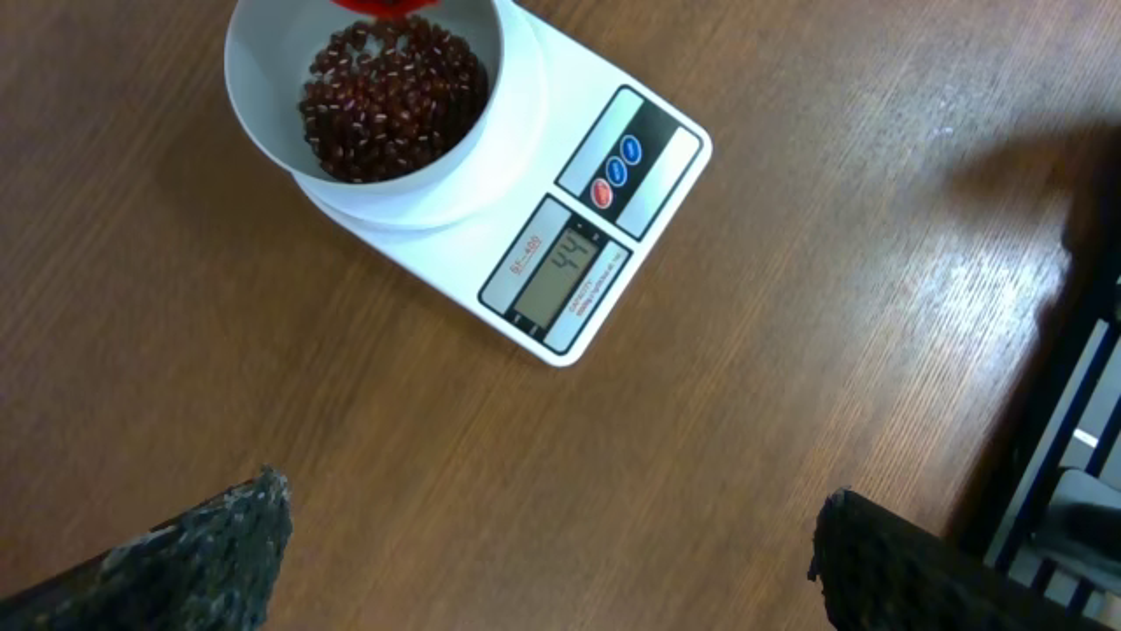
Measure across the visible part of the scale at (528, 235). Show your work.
True span ≈ 15.2 cm
Opposite edges: (427, 281), (583, 48)
Span in the image = √((583 - 427)² + (281 - 48)²) = 280 px
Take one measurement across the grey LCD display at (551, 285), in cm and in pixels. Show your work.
True span ≈ 5.1 cm
Opposite edges: (530, 318), (583, 237)
Span in the image = √((583 - 530)² + (318 - 237)²) = 97 px
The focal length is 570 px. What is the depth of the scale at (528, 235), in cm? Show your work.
Distance from the camera = focal length · true span / span in the image = 570 · 15.2 / 280 = 30.9 cm
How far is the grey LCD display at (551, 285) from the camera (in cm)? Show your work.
Distance from the camera = focal length · true span / span in the image = 570 · 5.1 / 97 = 30.0 cm
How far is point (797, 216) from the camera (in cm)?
32.2
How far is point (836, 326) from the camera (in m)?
0.315
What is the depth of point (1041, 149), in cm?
32.7
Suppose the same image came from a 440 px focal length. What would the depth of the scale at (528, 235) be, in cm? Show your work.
Distance from the camera = focal length · true span / span in the image = 440 · 15.2 / 280 = 23.9 cm
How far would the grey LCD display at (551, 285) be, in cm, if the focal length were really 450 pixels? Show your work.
Distance from the camera = focal length · true span / span in the image = 450 · 5.1 / 97 = 23.7 cm
